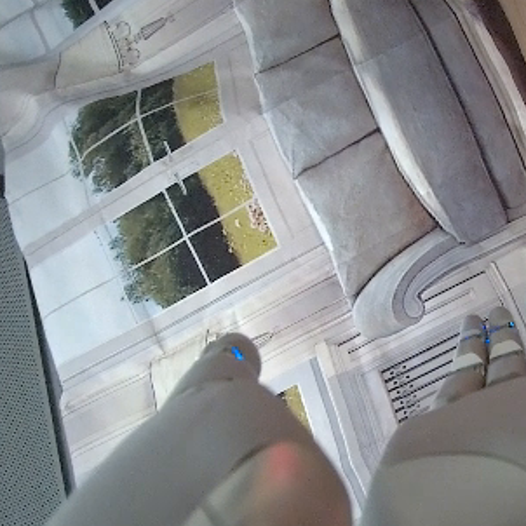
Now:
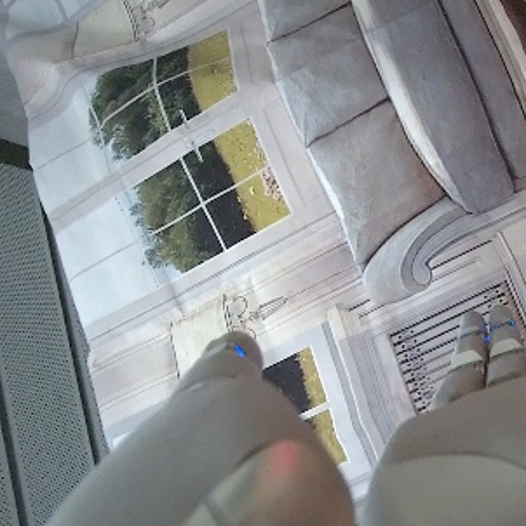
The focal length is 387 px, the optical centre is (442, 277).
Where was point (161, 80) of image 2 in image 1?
[145, 112]
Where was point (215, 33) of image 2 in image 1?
[201, 65]
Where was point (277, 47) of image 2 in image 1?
[265, 79]
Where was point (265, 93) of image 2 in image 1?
[252, 124]
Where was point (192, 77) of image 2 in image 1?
[177, 109]
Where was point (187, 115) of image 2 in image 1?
[171, 147]
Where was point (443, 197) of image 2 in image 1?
[434, 228]
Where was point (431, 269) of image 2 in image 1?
[423, 301]
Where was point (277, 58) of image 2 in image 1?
[265, 89]
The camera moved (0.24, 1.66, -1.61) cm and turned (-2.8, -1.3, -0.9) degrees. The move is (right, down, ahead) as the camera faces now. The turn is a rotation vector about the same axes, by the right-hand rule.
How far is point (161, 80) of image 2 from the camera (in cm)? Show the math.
Same point in image 1: (145, 112)
Lens distortion: small, but non-square pixels can throw off triangulation
Depth by eye ≈ 66.6 cm
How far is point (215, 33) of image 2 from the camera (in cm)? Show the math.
Same point in image 1: (201, 65)
Lens distortion: small, but non-square pixels can throw off triangulation
Depth by eye ≈ 70.3 cm
